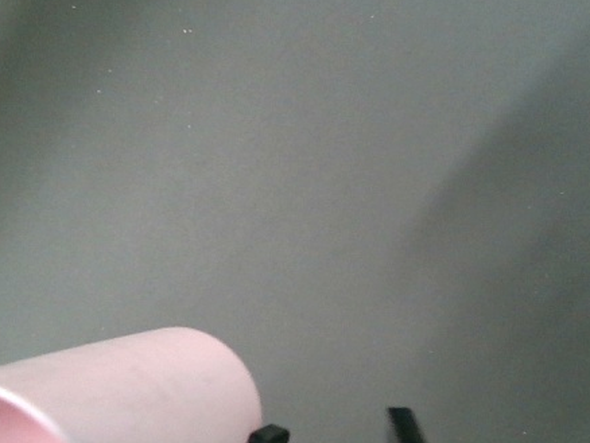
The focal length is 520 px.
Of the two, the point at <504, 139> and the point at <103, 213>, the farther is the point at <103, 213>.
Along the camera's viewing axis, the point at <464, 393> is 49.0 cm out.
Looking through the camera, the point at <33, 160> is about 51.8 cm away.
